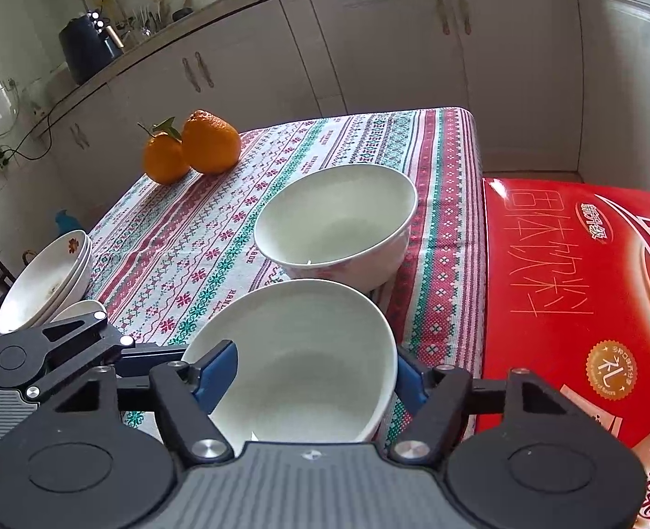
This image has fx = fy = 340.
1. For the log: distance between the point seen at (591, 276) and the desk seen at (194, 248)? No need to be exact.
Approximately 36 cm.
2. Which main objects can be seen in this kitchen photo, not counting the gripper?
Bowls, two oranges, a patterned tablecloth, a red package, cabinets and a kettle.
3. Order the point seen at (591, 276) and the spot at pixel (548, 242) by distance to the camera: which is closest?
The point seen at (591, 276).
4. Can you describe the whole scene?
A black gripper reaches over a table covered with a colourful patterned cloth, with two white bowls in the middle and a stack of white dishes on the left. Two oranges sit near the far end of the table, and a bright red package with gold designs is on the right. Behind the table are pale kitchen cabinets and a countertop with a dark kettle.
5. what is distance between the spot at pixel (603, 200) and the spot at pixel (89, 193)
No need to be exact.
Approximately 217 cm.
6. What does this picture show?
It shows a black gripper in front of white bowls on a patterned tablecloth in a kitchen, with oranges and a red package nearby.
